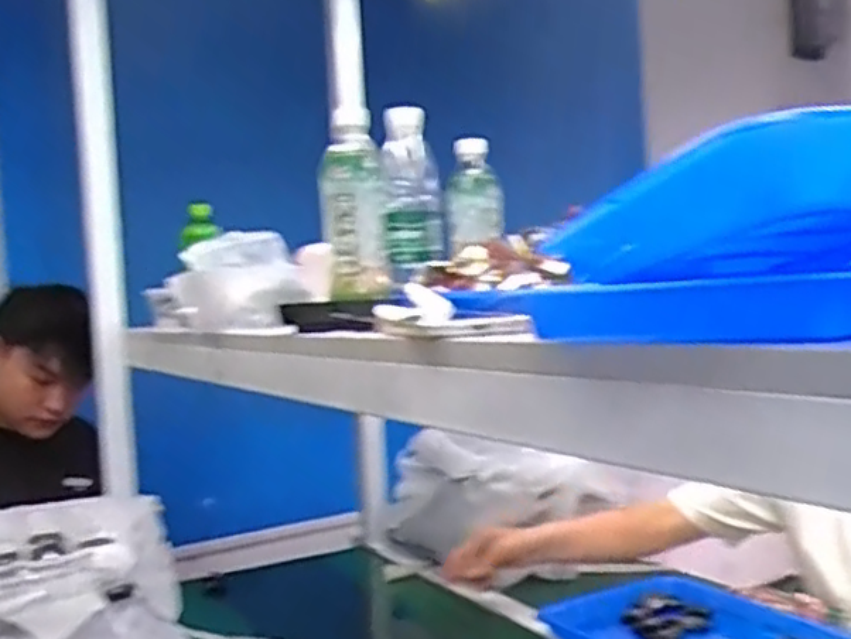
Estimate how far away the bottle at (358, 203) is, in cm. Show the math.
Edges: (342, 108), (360, 300)
Actual size ≈ 19.0 cm
Apparent size = √((360 − 342)² + (300 − 108)²) = 193 px
Focal length ≈ 890 px
Depth = focal length × actual size / apparent size = 890 × 19.0 / 193 = 87.6 cm
